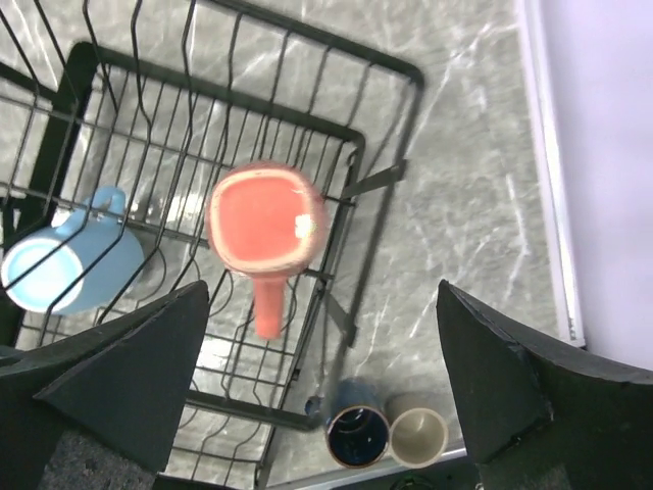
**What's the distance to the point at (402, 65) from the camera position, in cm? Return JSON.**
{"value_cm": 21.9}

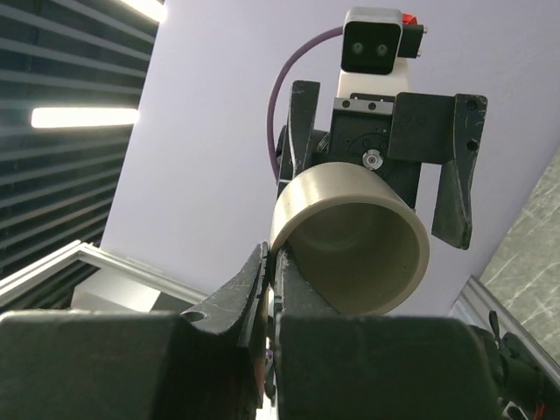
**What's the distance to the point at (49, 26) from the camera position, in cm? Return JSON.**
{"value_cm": 236.9}

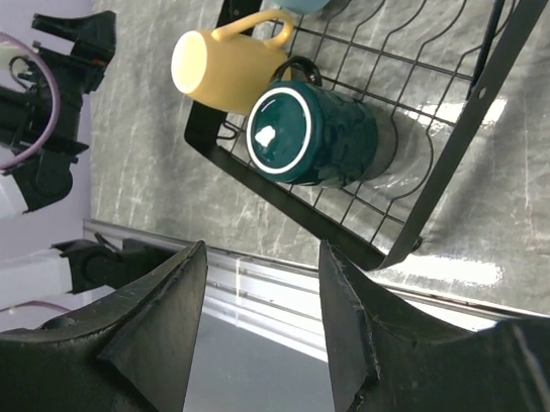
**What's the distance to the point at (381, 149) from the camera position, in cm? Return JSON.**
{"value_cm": 36.3}

